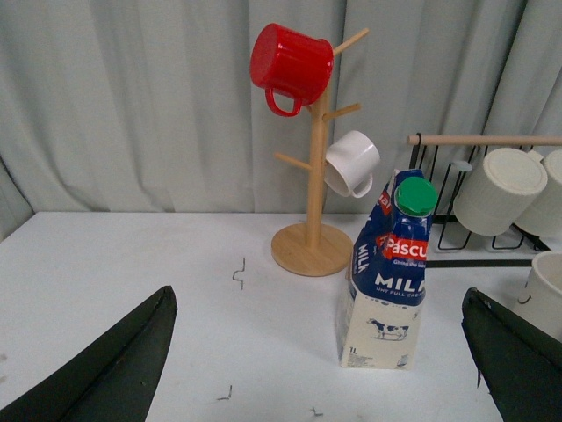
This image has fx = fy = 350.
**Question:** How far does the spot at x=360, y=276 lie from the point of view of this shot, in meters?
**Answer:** It's about 0.325 meters away.

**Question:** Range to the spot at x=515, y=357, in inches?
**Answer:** I'd estimate 3.1 inches.

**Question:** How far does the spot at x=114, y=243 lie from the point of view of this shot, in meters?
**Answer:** The camera is 0.570 meters from the spot at x=114, y=243.

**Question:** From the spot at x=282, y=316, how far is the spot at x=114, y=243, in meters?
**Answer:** Best guess: 0.316 meters.

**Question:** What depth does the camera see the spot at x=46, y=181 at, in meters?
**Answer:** I'd say 0.596 meters.

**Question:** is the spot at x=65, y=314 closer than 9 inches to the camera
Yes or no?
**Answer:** No

